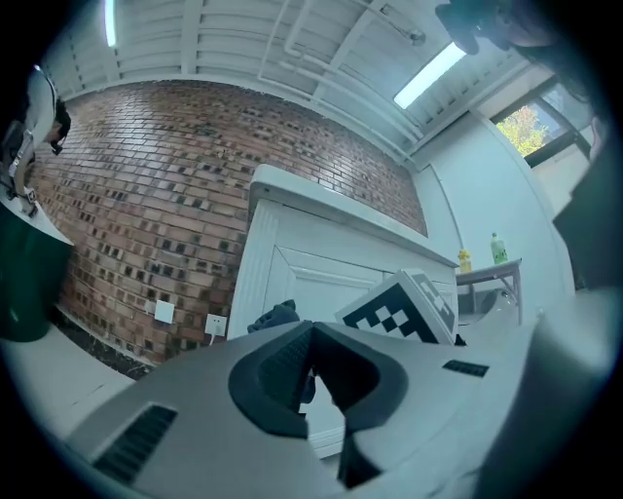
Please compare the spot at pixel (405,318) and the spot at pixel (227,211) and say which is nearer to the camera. spot at pixel (405,318)
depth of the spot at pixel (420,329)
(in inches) 2.9
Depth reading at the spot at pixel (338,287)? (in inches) 12.2
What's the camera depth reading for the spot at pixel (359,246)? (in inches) 14.4
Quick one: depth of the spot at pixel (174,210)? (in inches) 23.0
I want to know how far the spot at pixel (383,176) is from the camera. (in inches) 59.3
